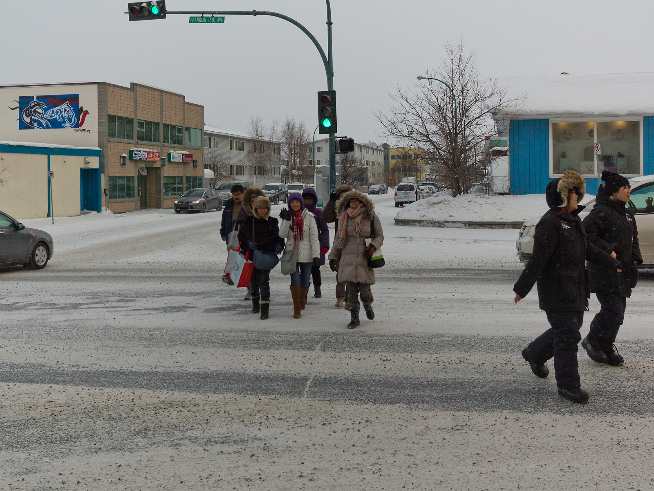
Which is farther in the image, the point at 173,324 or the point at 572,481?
the point at 173,324

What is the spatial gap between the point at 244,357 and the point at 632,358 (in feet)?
12.0

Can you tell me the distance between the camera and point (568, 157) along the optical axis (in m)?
23.6

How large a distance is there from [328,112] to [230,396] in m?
11.9

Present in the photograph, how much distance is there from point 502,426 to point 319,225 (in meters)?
5.13

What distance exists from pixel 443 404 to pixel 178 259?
1147cm

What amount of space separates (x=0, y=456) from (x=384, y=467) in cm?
236

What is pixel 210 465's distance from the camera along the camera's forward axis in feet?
12.3

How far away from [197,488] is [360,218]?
171 inches

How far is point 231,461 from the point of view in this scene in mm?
3813

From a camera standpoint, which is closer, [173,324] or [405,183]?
[173,324]

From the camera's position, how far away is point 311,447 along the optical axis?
401 centimetres

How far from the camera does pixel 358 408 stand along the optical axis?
4.71m

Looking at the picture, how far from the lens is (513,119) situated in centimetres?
2325

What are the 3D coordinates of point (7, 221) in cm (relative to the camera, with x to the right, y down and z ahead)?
(-648, -48, 1280)

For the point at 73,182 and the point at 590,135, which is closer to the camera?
the point at 590,135

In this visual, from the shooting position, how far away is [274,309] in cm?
869

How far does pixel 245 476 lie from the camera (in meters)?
3.61

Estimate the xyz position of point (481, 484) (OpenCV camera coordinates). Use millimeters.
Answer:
(843, 1306, 3497)

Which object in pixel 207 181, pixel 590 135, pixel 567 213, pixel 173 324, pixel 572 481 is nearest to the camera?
pixel 572 481

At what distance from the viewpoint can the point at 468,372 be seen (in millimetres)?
5566

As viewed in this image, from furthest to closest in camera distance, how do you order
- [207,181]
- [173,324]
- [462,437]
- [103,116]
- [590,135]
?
[207,181], [103,116], [590,135], [173,324], [462,437]

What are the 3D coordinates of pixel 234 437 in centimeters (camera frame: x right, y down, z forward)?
(-61, 126, 418)
